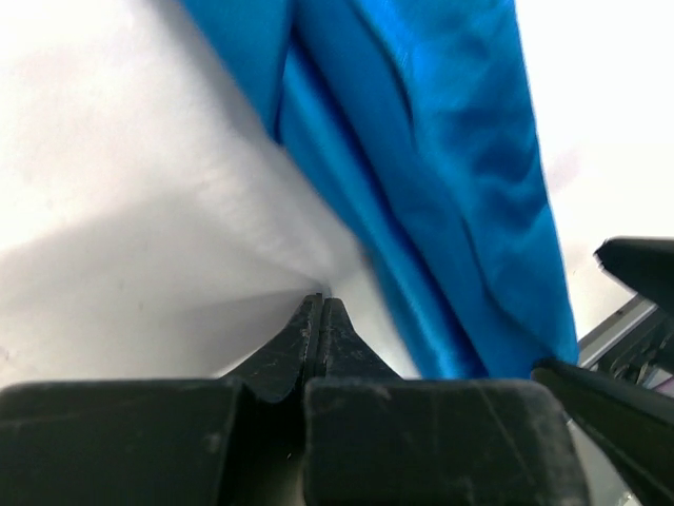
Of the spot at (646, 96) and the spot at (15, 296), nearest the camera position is the spot at (15, 296).
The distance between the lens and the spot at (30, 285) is 99 mm.
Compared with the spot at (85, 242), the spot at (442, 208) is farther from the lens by 33 mm.
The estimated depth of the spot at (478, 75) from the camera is 130 mm.
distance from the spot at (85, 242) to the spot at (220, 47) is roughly 58 mm
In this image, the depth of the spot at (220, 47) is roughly 94 mm.
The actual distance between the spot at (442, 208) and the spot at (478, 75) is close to 43 mm.
